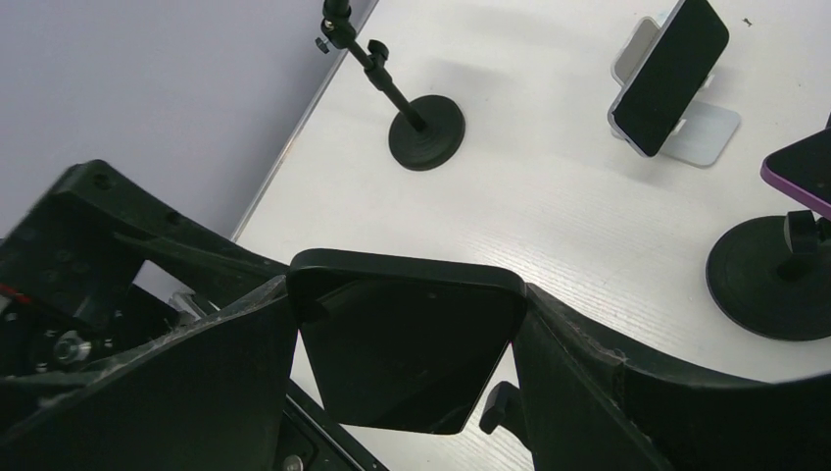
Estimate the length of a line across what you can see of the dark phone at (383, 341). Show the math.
Physical span: about 6.4 cm
Endpoints: (301, 333), (501, 354)
Span in pixels = sqrt((501 - 301)^2 + (354 - 333)^2) = 201 px
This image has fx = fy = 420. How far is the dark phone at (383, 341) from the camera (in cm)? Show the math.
Depth = focal length * physical span / span in pixels = 420 * 6.4 / 201 = 13.4 cm
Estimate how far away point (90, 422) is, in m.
0.053
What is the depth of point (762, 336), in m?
0.368
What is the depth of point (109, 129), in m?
0.552
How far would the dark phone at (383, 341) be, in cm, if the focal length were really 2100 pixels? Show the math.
Depth = focal length * physical span / span in pixels = 2100 * 6.4 / 201 = 66.9 cm
